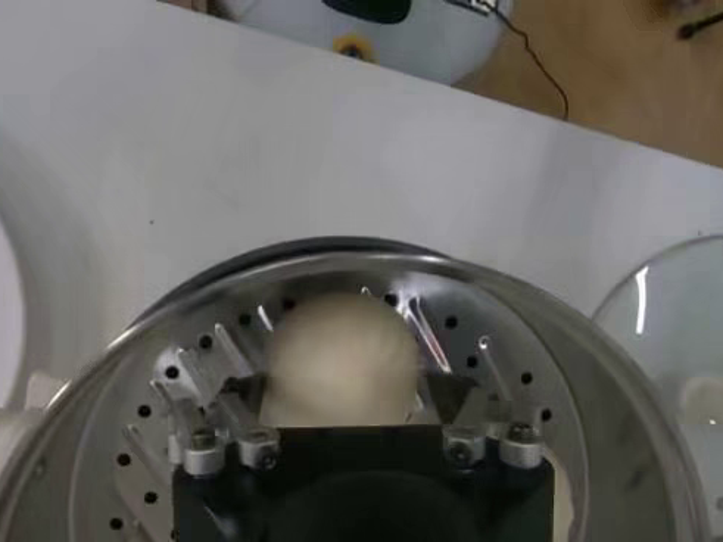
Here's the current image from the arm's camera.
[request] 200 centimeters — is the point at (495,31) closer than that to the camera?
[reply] yes
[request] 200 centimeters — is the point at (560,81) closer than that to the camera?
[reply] yes
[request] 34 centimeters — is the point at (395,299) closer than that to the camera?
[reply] yes
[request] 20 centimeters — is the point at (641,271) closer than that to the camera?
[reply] no
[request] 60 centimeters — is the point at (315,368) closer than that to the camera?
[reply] yes
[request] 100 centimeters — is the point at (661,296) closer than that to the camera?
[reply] yes
